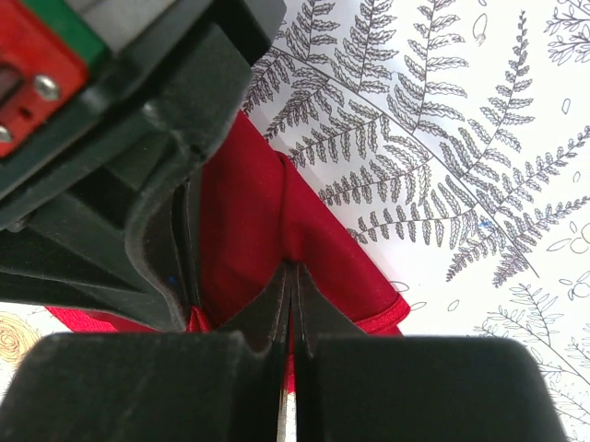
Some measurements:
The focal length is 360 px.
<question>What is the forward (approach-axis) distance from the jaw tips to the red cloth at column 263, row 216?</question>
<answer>Estimated 0.013 m.</answer>
